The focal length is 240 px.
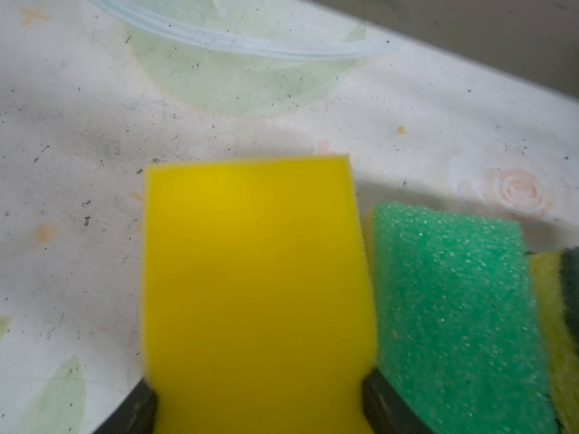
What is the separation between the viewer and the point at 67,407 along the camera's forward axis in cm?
11.4

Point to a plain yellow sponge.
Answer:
[255,281]

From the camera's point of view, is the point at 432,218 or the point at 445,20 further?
the point at 445,20

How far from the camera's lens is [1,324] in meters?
0.117

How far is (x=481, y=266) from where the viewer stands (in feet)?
0.385

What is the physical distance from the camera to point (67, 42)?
0.541 feet

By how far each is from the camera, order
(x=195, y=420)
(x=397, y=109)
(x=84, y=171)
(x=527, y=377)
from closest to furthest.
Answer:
1. (x=195, y=420)
2. (x=527, y=377)
3. (x=84, y=171)
4. (x=397, y=109)

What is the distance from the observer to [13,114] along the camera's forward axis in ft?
0.476

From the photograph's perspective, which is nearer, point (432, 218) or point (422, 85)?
point (432, 218)

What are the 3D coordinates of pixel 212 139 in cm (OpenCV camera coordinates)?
(-5.4, -5.0, 16.2)

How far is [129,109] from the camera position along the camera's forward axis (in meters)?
0.159

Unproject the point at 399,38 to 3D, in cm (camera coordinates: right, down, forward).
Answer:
(9.0, -13.9, 20.9)

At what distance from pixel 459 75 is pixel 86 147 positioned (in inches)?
11.12

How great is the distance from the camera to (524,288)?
0.383 ft

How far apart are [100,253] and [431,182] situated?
216 mm

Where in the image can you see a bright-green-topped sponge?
[452, 300]

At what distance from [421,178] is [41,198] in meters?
0.247

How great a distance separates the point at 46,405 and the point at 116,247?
78 mm

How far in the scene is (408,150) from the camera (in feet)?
0.595
